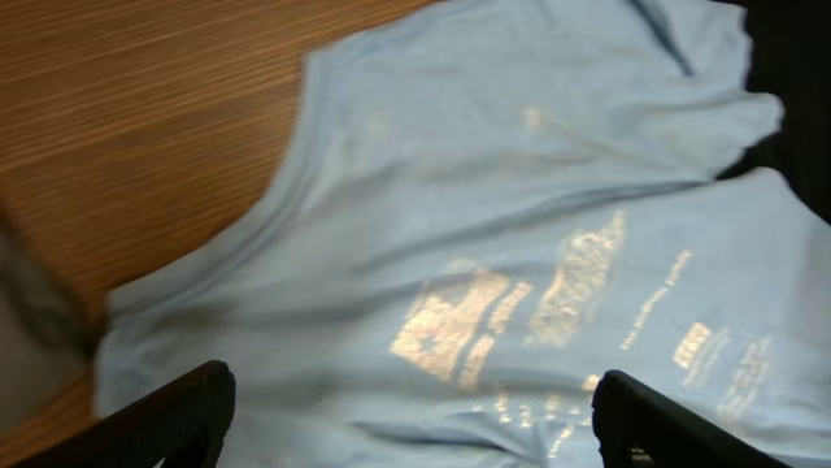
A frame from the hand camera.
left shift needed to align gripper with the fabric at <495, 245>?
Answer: nope
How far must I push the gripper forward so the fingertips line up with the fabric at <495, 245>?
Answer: 0.206 metres from the fingertips.
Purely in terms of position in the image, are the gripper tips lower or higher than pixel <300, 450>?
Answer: In the image, the gripper tips appear higher than pixel <300, 450>.
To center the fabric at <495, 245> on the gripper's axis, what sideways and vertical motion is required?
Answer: It's 0.058 metres right and 0.071 metres down.
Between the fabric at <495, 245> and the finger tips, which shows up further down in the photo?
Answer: In the photo, the finger tips appear further down.
